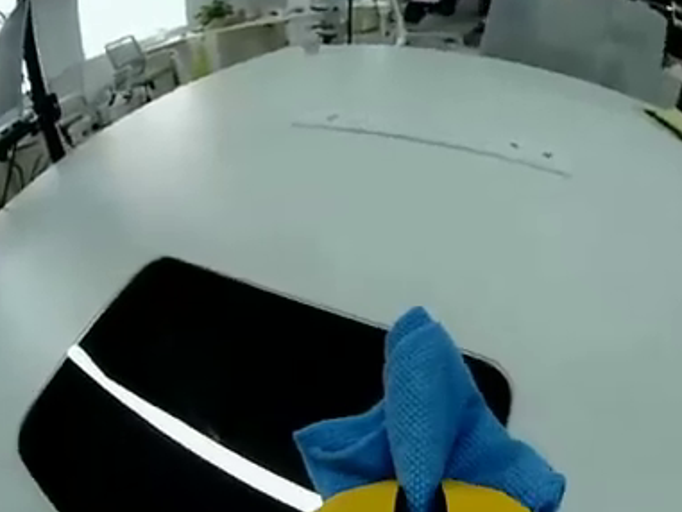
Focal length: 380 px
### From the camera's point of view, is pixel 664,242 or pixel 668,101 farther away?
Pixel 668,101

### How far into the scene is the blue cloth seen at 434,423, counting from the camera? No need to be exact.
Approx. 11 cm

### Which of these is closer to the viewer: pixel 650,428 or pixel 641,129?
Pixel 650,428

